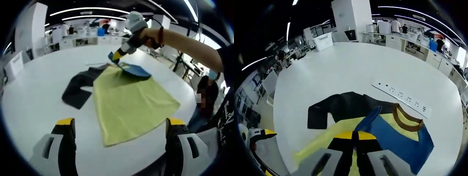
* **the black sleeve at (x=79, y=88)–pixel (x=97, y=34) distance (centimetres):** 235
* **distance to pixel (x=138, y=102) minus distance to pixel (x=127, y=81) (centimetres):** -9
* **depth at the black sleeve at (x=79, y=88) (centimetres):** 29
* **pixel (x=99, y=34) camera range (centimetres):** 196
